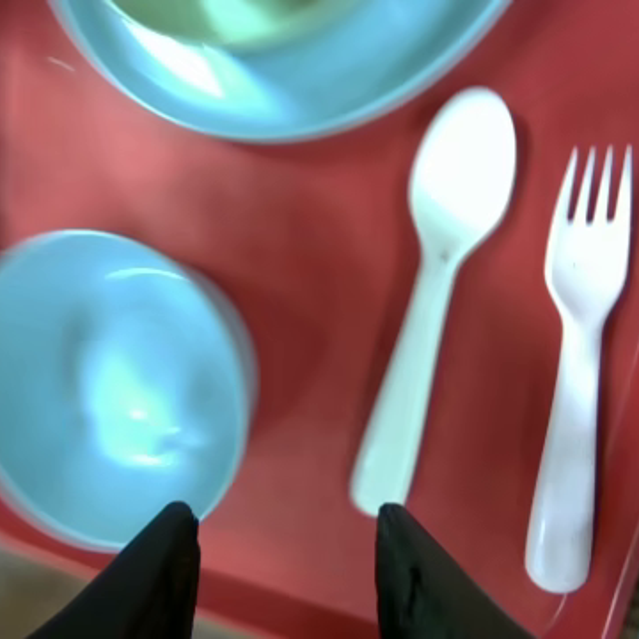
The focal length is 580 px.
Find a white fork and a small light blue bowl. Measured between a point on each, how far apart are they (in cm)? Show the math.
White fork: pixel (586, 251), depth ≈ 19.2 cm
Small light blue bowl: pixel (105, 373), depth ≈ 25.6 cm
Difference across the image ≈ 18.7 cm
Depth difference = 25.6 − 19.2 = 6.4 cm
Total distance = √(difference across the image² + depth difference²) = √(18.7² + 6.4²) = 19.8 cm
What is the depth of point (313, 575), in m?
0.245
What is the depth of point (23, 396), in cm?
24.3
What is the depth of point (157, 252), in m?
0.239
